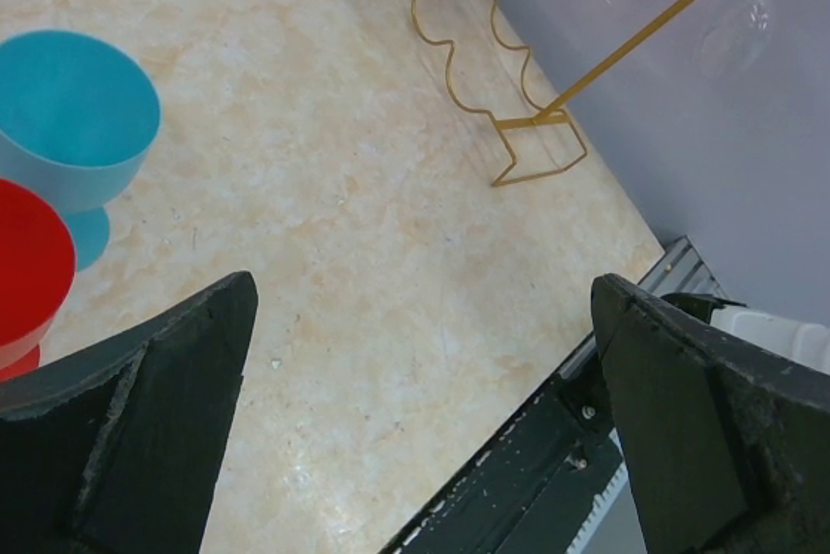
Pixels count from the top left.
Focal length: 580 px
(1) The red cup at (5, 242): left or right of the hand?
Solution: Left, as far as I can tell.
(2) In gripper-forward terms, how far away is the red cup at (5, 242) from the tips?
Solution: Looks like 9cm.
